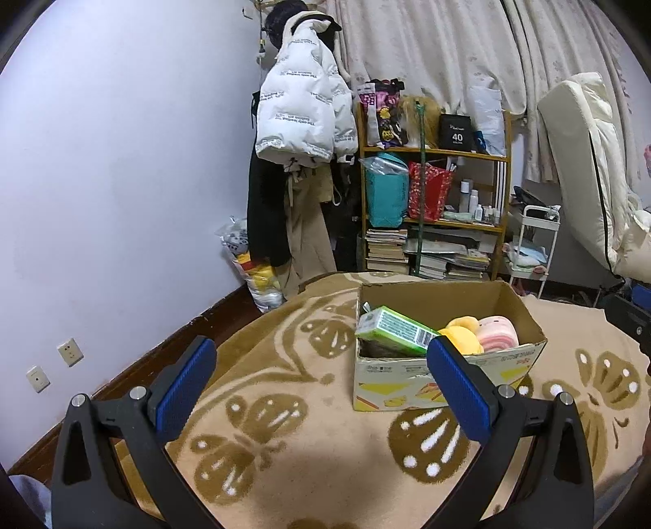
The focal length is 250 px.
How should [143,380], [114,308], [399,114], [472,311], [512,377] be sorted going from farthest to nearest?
1. [399,114]
2. [143,380]
3. [114,308]
4. [472,311]
5. [512,377]

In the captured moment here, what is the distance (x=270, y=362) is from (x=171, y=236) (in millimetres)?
812

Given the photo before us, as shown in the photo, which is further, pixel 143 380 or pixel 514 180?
pixel 514 180

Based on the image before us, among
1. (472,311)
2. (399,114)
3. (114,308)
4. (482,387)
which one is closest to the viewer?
(482,387)

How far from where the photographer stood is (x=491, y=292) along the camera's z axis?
336mm

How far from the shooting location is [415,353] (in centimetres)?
22.5

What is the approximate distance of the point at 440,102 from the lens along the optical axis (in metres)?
0.941

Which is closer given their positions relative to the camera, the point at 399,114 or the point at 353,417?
the point at 353,417

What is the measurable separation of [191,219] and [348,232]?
764mm

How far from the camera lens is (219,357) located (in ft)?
1.576

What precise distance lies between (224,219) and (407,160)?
2.983 ft

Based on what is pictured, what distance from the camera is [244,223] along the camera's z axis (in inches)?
45.74

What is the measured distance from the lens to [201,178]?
996mm

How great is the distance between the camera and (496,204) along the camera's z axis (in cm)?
104.9

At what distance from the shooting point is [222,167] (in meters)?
1.082

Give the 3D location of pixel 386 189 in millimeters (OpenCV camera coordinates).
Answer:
(276, -327, 1017)

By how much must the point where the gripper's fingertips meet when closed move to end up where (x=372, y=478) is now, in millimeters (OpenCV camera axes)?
(56, 200, 69)

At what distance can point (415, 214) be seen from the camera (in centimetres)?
106.2

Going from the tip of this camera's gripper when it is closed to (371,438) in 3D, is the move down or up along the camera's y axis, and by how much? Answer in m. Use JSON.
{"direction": "down", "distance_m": 0.174}

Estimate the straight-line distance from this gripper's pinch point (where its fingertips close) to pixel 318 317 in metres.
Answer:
0.377

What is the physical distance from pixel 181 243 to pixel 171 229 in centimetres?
8.0

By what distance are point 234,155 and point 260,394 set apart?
1147 mm

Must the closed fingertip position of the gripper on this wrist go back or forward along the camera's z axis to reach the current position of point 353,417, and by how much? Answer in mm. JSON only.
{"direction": "forward", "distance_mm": 149}

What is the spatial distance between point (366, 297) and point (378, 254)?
864 mm

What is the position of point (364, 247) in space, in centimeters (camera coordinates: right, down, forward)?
(20.9, -9.0, 122.3)

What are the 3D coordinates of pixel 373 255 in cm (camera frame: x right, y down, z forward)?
(25.1, -5.0, 120.9)

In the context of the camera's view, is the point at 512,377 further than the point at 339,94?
No
